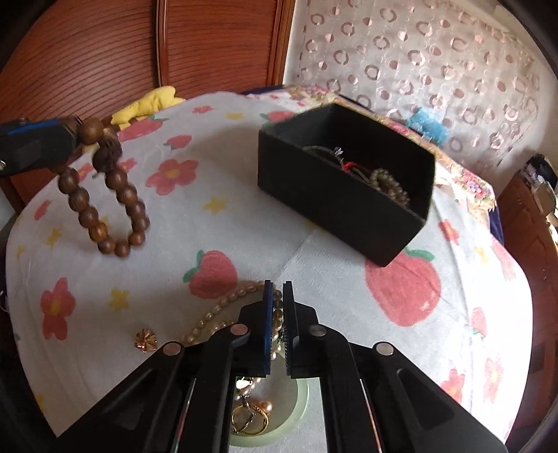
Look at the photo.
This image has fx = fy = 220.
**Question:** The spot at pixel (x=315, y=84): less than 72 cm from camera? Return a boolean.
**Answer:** false

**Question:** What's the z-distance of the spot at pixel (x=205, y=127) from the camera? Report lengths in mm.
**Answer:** 249 mm

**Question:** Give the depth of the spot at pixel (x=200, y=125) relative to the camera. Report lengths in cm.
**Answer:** 25.2 cm

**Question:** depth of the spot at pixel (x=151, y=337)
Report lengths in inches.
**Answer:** 4.0 in

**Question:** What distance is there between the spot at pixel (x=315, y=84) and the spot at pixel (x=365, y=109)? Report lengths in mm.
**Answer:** 974 mm

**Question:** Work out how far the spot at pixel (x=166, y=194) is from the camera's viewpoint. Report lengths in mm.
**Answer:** 172 mm

